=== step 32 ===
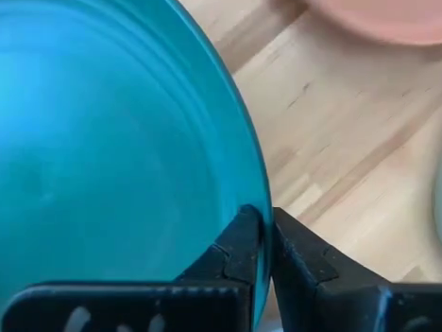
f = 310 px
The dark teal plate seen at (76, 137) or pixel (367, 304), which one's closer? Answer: pixel (367, 304)
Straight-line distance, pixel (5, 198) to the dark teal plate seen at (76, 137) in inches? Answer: 1.9 inches
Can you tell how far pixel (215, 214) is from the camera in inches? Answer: 5.2 inches
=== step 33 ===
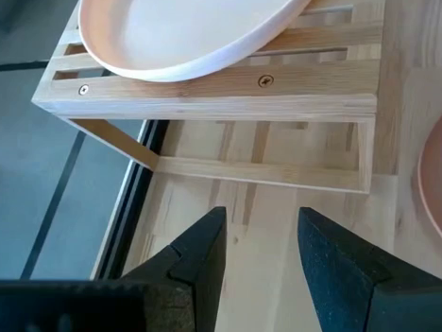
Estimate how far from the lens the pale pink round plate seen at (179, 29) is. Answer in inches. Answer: 8.2 inches
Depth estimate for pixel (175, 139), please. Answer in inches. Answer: 15.7 inches
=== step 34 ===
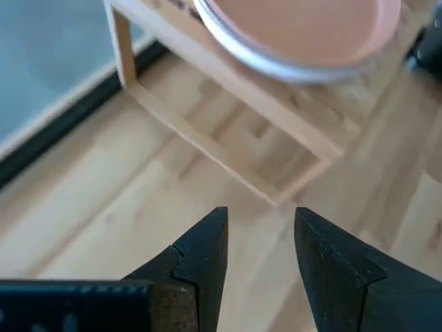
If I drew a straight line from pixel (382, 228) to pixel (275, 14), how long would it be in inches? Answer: 12.0 inches
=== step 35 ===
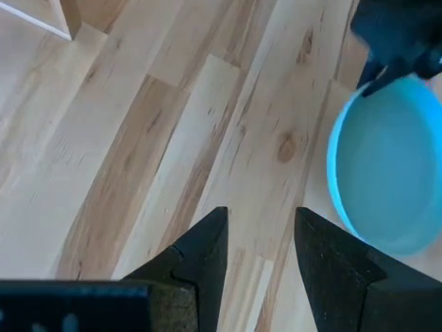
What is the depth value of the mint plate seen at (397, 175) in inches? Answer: 13.4 inches
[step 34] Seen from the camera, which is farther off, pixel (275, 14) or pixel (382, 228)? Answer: pixel (382, 228)
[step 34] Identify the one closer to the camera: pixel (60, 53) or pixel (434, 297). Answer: pixel (434, 297)
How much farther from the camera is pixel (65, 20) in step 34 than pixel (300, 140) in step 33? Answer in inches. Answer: 45.2 inches
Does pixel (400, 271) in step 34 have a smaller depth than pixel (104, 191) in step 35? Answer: yes
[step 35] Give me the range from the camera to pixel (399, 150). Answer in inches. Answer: 13.6 inches
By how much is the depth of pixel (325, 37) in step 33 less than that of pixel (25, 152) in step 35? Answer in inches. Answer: 3.6 inches
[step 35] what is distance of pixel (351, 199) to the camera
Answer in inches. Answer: 12.4 inches
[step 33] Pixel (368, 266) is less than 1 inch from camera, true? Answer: no
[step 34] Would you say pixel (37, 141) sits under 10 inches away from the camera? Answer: no
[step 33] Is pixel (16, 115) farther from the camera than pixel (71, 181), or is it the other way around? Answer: pixel (16, 115)
